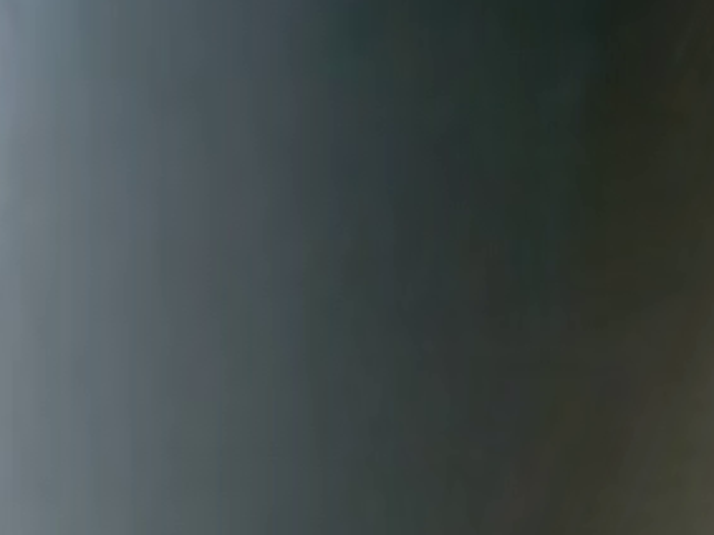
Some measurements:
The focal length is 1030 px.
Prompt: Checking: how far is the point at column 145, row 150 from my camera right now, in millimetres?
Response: Estimated at 42 mm.

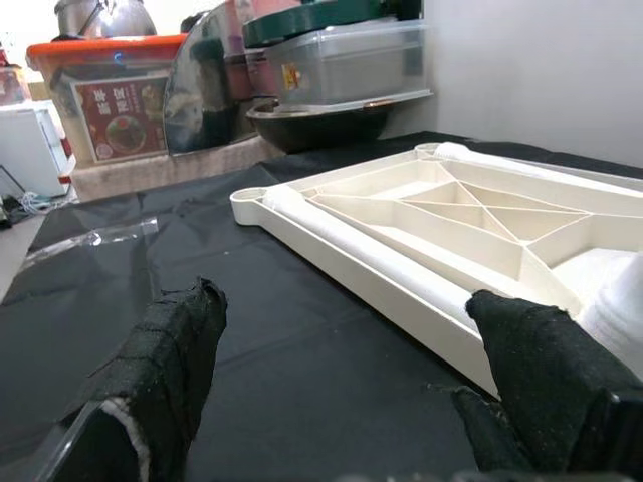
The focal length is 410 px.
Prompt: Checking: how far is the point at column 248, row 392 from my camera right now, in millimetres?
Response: Estimated at 276 mm.

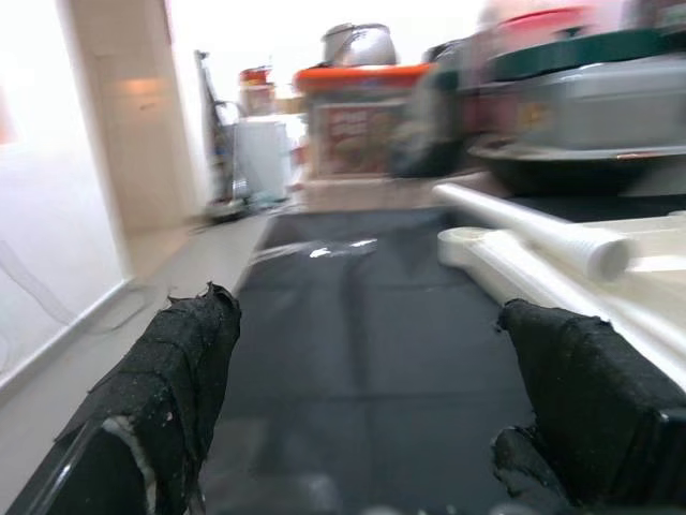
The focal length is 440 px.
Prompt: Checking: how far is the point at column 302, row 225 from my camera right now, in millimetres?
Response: Estimated at 771 mm.

